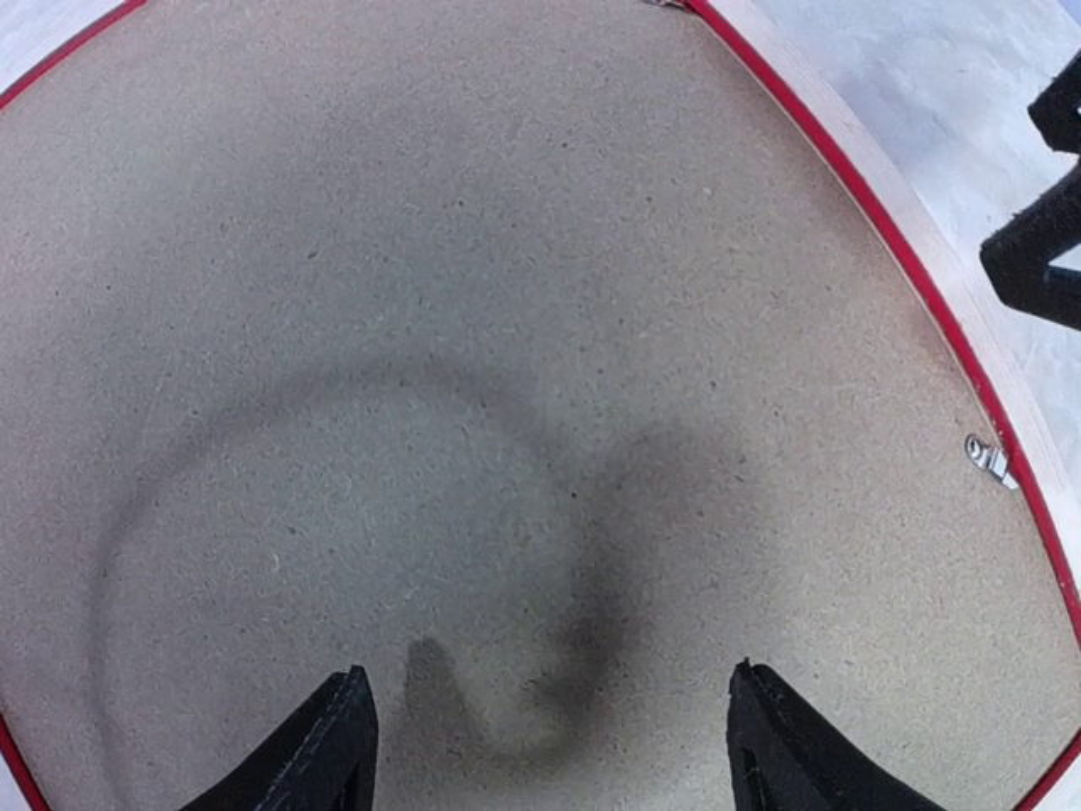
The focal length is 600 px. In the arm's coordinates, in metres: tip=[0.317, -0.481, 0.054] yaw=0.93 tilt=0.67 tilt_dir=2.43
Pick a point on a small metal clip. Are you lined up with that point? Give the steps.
Small metal clip: pixel (988, 457)
Going straight down, the gripper lands at: (540, 664)
Offset right in the picture ≈ 0.131 m
Offset up in the picture ≈ 0.042 m
Picture right, in the arm's axes = (cos(yaw), sin(yaw)) = (cos(0.93), sin(0.93)) = (0.598, 0.802)
Picture up, in the arm's axes = (-sin(yaw), cos(yaw)) = (-0.802, 0.598)
Move = offset right × picture right + offset up × picture up = 0.131 × (0.598, 0.802) + 0.042 × (-0.802, 0.598) = (0.045, 0.130) m
New position = tip + move = (0.317, -0.481) + (0.045, 0.130) = (0.362, -0.351) m
Length of the move = √(0.045² + 0.130²) = 0.138 m
Lined up (within 0.02 m)? 0.138 ≥ 0.02, so no
